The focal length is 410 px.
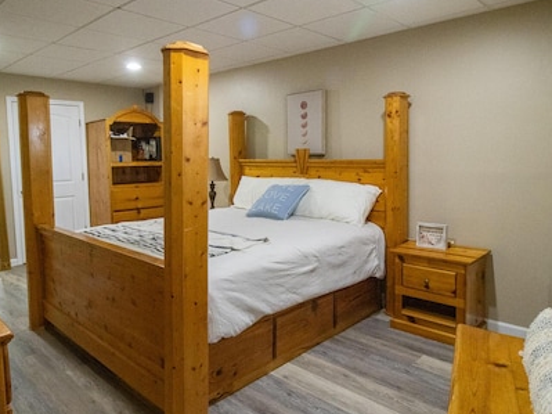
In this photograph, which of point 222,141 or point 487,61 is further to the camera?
point 222,141

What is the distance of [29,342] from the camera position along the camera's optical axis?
9.67ft

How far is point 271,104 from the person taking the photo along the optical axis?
173 inches

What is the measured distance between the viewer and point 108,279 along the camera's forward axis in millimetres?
2367

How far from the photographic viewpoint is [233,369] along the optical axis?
2319 mm

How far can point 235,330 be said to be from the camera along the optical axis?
216cm

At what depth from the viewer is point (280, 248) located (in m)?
2.57

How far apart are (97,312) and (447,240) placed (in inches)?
101

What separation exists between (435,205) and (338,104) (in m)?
1.28

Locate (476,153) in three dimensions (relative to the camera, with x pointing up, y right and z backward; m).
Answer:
(0.40, 1.48, -3.09)

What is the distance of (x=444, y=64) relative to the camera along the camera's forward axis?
3.17 m

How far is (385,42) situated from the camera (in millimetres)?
3473

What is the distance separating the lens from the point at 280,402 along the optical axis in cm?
226

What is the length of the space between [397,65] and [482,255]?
1.64m

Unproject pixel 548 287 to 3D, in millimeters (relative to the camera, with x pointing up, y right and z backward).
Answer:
(-544, 1858, -2885)

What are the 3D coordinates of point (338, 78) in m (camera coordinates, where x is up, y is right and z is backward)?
(1.20, 0.58, -3.81)

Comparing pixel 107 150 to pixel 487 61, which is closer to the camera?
pixel 487 61

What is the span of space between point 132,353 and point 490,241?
2.57 metres

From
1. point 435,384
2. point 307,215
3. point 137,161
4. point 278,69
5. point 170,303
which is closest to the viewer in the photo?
point 170,303

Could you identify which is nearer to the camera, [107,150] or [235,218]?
[235,218]

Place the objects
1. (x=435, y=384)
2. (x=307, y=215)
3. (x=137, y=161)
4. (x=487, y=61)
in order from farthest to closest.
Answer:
1. (x=137, y=161)
2. (x=307, y=215)
3. (x=487, y=61)
4. (x=435, y=384)

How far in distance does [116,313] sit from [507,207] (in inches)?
106

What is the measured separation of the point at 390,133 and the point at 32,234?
2870 millimetres
